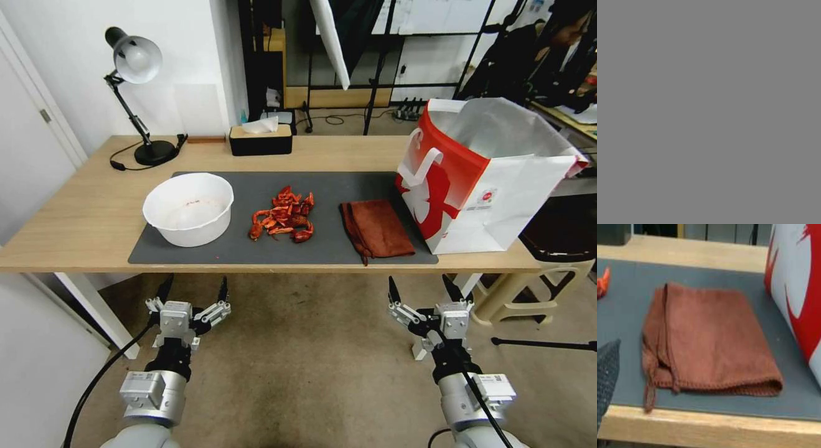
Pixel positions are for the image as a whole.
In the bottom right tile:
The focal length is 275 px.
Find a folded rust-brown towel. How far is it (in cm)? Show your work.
Pixel: (706, 338)
Edge pixels: (641, 349), (764, 333)
Size in the image = √((764 - 641)² + (349 - 333)²) = 124 px
True size ≈ 16.5 cm
Distance = focal length × true size / size in the image = 275 × 16.5 / 124 = 36.6 cm
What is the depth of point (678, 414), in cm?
27.3
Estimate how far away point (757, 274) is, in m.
0.646
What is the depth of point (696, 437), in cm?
27.5
